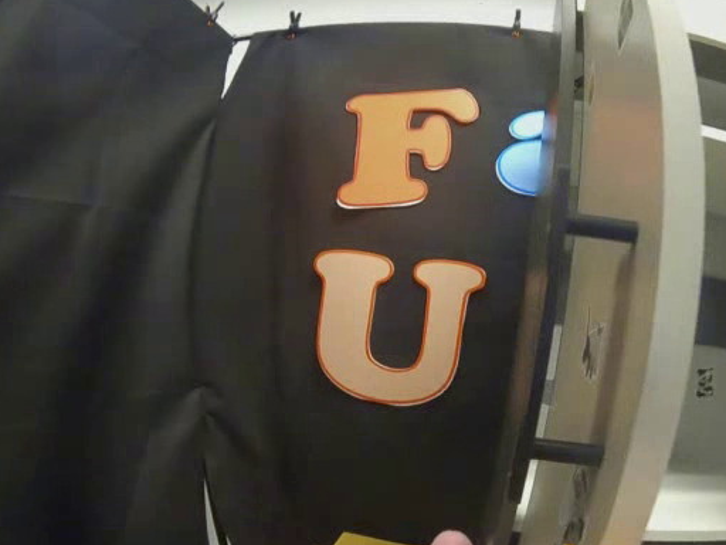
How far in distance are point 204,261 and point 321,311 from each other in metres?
0.235

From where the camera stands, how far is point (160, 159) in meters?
0.717

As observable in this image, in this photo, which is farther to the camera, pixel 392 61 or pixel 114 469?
pixel 392 61

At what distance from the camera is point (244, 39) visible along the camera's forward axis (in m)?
0.979

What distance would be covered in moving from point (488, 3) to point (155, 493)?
130.6cm

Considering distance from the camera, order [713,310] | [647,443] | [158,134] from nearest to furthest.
[647,443]
[713,310]
[158,134]

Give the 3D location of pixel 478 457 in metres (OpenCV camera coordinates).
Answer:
(0.193, 0.359, 0.697)

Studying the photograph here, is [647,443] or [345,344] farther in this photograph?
[345,344]

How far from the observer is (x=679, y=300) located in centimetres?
11.1

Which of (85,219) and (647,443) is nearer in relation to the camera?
(647,443)

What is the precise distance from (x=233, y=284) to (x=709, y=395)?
817 mm

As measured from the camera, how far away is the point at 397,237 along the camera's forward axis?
0.789 metres

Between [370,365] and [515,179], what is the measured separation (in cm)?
44.9

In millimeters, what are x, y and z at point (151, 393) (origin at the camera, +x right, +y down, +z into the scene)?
(-356, 207, 665)

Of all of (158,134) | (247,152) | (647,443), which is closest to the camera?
(647,443)

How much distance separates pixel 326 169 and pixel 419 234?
0.767 ft

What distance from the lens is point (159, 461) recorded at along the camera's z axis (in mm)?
647

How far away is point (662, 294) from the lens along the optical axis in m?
0.113

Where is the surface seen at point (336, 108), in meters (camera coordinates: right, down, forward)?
(-0.064, -0.381, 0.876)

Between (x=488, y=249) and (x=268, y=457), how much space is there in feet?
1.899

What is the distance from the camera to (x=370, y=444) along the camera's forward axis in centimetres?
74.2

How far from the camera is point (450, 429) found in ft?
2.346

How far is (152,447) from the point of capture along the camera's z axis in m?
0.647
